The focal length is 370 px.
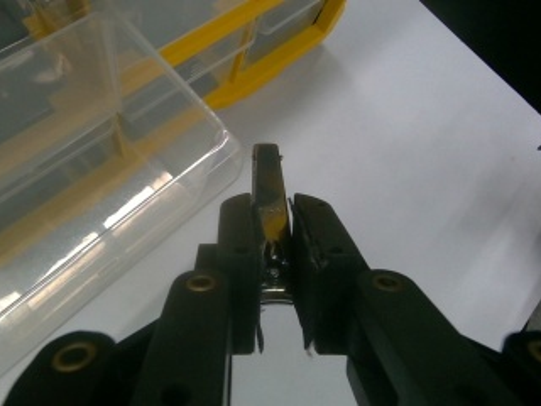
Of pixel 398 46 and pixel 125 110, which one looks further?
pixel 398 46

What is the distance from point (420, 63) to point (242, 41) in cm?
26.6

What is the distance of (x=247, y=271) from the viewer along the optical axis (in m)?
0.08

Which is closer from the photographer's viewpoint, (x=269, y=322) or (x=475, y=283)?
(x=269, y=322)

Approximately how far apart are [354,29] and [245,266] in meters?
0.42

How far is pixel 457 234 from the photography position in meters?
0.39

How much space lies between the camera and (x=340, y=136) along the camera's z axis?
0.38 m

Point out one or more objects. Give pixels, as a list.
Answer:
- clear plastic drawer (48, 136)

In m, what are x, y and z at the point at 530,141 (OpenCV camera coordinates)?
(0.299, -0.072, 0.453)

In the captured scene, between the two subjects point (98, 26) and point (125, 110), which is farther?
point (125, 110)

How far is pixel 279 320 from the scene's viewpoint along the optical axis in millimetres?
314

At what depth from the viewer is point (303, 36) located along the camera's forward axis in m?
0.38

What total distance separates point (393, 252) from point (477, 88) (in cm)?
23.9

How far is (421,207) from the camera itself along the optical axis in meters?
0.39

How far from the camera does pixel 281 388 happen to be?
0.982 ft

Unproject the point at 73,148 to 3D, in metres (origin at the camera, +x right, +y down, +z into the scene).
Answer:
(-0.115, -0.032, 0.204)

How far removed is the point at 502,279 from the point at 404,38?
28.7 cm

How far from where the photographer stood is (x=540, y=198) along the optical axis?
17.05 inches
